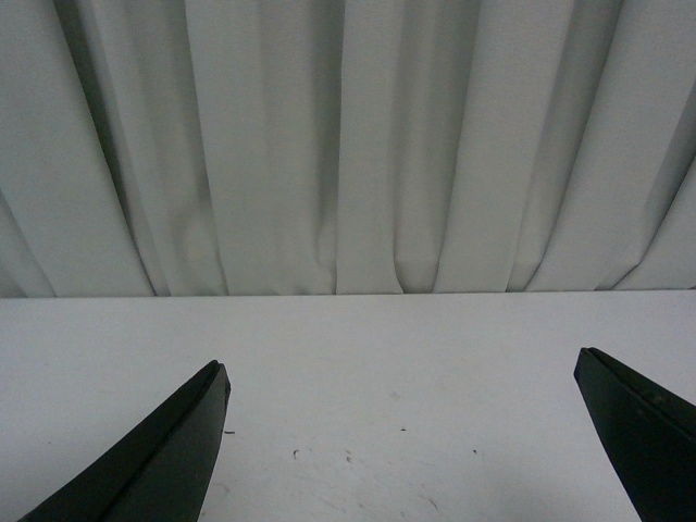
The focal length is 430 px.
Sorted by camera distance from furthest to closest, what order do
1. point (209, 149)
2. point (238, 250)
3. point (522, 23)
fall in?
point (238, 250) → point (209, 149) → point (522, 23)

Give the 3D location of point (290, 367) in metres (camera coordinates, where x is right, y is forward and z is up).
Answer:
(-0.062, 0.469, -0.109)

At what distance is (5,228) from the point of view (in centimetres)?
52.0

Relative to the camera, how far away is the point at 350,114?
428 millimetres

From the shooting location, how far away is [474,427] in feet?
1.300

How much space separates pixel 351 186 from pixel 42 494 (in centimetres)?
39.1

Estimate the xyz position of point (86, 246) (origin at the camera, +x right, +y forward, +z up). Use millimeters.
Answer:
(-322, 528, 24)

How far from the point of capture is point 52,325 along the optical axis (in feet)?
1.753

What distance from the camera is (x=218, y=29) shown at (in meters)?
0.384

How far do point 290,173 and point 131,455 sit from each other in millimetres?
426

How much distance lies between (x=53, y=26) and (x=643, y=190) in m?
0.621

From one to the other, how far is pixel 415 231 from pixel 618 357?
0.266 m

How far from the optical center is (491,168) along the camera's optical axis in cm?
46.0

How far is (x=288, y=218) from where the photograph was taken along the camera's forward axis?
507 millimetres

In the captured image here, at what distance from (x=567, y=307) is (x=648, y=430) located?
52.9cm

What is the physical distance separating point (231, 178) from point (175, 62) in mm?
122

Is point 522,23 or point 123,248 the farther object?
point 123,248

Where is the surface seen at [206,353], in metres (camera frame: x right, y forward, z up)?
(-0.161, 0.488, -0.099)

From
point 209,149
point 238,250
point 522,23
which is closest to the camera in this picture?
point 522,23

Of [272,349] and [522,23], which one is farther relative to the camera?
[272,349]

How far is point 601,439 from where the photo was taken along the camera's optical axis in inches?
3.62

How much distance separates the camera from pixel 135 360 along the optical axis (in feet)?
1.579
